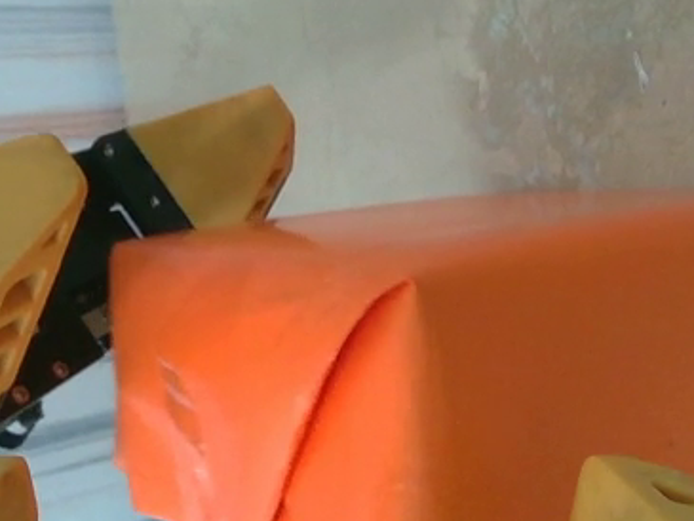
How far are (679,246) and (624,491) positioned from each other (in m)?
0.058

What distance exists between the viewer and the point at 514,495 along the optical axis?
0.365 feet

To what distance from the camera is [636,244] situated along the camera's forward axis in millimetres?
124

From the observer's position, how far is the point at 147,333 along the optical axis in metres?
0.170

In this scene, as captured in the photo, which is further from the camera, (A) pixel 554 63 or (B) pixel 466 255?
(A) pixel 554 63

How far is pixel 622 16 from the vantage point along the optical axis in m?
0.234

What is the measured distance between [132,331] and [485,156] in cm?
16.9

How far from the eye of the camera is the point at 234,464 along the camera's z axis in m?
0.138

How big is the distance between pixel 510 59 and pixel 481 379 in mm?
196

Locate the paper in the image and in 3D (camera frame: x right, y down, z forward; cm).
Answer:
(590, 379), at (3.7, 1.8, 11.9)

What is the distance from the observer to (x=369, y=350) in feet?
0.349

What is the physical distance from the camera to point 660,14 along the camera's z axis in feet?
0.732

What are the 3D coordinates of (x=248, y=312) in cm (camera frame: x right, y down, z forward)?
(-1.7, 0.9, 13.1)

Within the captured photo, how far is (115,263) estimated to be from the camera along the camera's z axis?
0.193 metres

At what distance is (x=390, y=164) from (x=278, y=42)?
0.412ft

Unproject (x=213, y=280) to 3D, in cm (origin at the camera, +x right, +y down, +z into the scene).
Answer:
(-2.6, 0.4, 14.6)

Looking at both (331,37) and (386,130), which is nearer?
(386,130)
